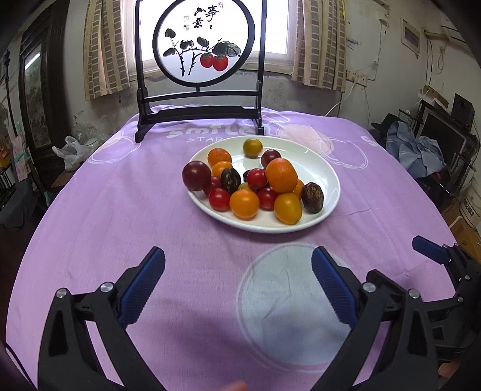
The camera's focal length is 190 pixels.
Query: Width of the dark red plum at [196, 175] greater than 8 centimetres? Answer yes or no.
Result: no
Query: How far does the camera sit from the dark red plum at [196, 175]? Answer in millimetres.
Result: Depth: 235 millimetres.
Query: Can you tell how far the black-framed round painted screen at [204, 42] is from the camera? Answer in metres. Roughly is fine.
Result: Roughly 0.34 metres.
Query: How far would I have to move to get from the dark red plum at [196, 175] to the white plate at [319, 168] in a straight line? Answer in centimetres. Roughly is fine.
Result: Estimated: 23 centimetres.
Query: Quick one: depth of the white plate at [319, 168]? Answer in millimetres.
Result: It's about 324 millimetres away.
